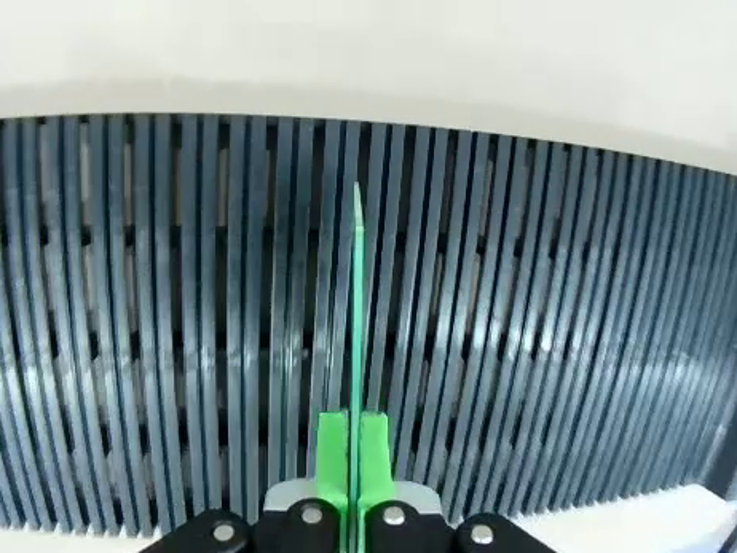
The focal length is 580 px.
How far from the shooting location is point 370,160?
0.636 feet

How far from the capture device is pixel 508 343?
0.23 meters

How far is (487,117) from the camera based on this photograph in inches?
8.68

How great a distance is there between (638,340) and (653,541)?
191 mm

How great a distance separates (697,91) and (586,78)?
0.07m

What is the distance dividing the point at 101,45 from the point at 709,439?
14.07 inches

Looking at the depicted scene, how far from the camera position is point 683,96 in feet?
0.78

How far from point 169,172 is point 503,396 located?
160 millimetres

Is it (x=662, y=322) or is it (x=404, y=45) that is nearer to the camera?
(x=404, y=45)

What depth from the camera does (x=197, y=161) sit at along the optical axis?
182 mm

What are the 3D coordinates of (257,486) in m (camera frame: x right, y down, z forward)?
(-0.046, 0.089, 0.226)

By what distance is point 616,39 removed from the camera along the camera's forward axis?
0.727 ft

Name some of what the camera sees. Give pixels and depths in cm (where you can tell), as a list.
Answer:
- rack [72,325]: 19.0 cm
- board [356,292]

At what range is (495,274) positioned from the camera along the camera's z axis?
220 mm

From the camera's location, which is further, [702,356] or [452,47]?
[702,356]

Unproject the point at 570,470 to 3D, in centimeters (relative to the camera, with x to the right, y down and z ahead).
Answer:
(10.0, 9.5, 25.8)

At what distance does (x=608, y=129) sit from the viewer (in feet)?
0.77

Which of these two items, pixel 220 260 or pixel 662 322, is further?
pixel 662 322
